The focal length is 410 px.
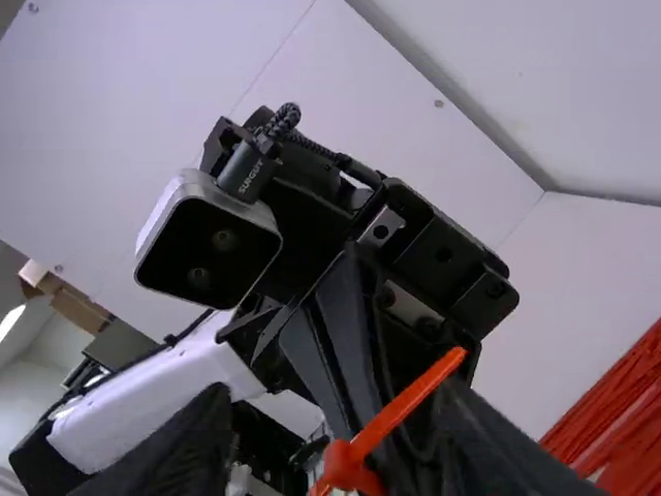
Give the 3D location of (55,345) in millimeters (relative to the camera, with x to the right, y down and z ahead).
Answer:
(-2721, 913, 3943)

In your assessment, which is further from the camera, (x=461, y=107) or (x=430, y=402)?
(x=461, y=107)

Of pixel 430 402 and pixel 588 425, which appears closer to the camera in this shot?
pixel 430 402

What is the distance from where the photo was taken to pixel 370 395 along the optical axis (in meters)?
0.11

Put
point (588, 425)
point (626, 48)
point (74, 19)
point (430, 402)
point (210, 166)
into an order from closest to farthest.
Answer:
point (430, 402) < point (210, 166) < point (626, 48) < point (588, 425) < point (74, 19)

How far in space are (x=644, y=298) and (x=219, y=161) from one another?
593mm

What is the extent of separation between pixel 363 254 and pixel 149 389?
0.21m

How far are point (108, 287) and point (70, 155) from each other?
0.26 meters

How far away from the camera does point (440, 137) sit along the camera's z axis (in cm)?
81.7

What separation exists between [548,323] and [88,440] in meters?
0.62

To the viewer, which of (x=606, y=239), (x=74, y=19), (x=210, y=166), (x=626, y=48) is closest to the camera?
(x=210, y=166)

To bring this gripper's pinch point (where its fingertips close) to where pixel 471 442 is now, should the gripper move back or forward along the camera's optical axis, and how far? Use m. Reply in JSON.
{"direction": "back", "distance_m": 0.025}

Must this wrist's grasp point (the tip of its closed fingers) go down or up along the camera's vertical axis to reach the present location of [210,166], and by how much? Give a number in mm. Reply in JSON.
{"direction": "up", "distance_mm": 67}

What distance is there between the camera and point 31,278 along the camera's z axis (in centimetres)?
248.0

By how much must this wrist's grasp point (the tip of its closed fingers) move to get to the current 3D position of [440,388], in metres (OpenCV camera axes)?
(0.023, -0.005, -0.006)

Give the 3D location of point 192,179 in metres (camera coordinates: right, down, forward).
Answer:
(-0.048, -0.025, 0.139)

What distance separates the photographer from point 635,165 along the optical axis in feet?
1.97

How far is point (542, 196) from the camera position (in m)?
0.86

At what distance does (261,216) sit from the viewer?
0.15 meters

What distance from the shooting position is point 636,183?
25.07 inches

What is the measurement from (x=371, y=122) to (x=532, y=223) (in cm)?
39.1

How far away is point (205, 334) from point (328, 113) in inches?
23.85

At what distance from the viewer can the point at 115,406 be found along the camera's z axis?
11.44 inches

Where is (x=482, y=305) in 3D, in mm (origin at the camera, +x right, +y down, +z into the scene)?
(58, 20, 155)

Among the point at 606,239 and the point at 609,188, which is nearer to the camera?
the point at 606,239

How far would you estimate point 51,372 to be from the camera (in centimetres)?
404.2

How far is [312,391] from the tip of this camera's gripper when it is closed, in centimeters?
3.6
